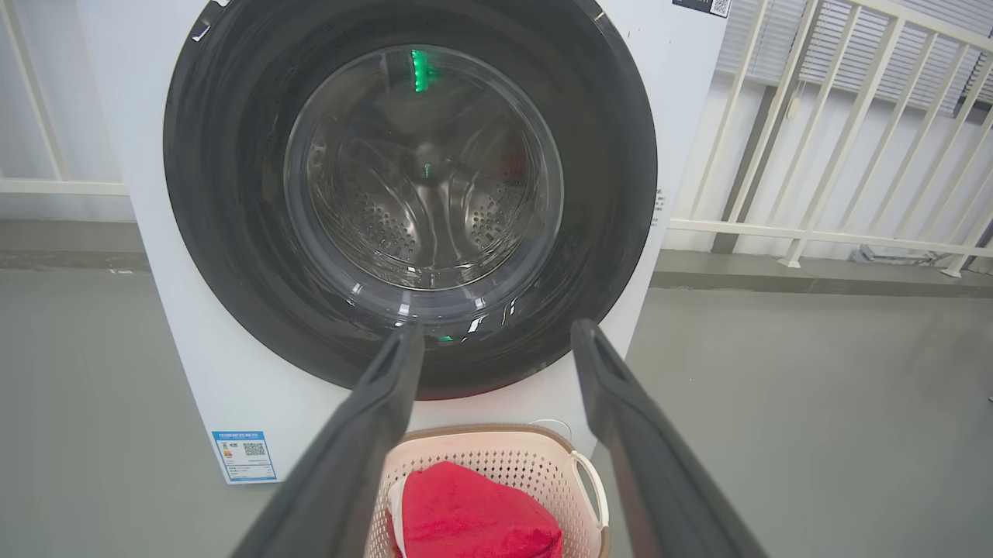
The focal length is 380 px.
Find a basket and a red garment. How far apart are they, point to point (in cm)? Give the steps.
Basket: pixel (525, 458), depth: about 60.4 cm
Red garment: pixel (474, 518), depth: about 49.7 cm
Gap across the image: about 8.3 cm
Depth gap = 60.4 - 49.7 = 10.7 cm
Total distance = sqrt(gap across the image^2 + depth gap^2) = sqrt(8.3^2 + 10.7^2) = 13.5 cm
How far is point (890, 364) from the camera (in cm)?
118.0
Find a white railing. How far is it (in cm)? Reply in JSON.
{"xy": [911, 231], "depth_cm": 176.7}
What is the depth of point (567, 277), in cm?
46.7
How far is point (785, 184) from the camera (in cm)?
156.2
